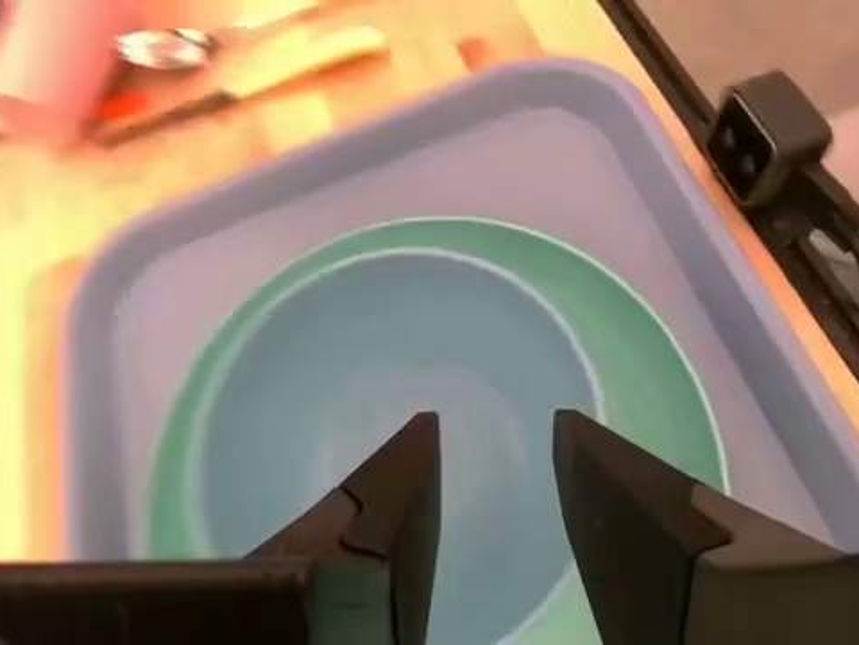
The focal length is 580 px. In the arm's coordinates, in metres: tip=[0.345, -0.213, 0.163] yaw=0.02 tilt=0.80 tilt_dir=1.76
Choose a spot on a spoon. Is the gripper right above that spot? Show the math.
Spoon: at (179, 47)
Spot straight below the gripper: (523, 520)
Offset right in the picture ~ -0.222 m
Offset up in the picture ~ 0.328 m
Picture right, in the arm's axes = (cos(yaw), sin(yaw)) = (cos(0.02), sin(0.02)) = (1.000, 0.020)
Picture up, in the arm's axes = (-sin(yaw), cos(yaw)) = (-0.020, 1.000)
Move = offset right * picture right + offset up * picture up = -0.222 * (1.000, 0.020) + 0.328 * (-0.020, 1.000) = (-0.229, 0.324) m
New position = tip + move = (0.345, -0.213) + (-0.229, 0.324) = (0.116, 0.111) m
Length of the move = sqrt((-0.229)**2 + 0.324**2) = 0.397 m
Lined up (within 0.02 m)? 0.397 >= 0.02, so no
